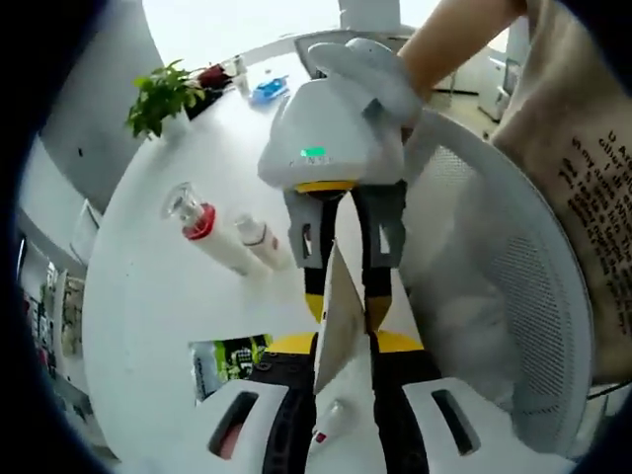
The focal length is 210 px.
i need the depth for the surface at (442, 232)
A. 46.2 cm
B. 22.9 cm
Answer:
B.
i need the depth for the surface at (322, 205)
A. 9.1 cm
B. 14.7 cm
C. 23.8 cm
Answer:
B.
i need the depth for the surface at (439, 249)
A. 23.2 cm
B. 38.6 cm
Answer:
A.
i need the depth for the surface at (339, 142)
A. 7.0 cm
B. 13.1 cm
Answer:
A.
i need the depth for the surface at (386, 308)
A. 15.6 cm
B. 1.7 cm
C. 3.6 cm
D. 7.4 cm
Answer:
A.
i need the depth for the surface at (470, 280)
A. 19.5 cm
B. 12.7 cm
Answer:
A.
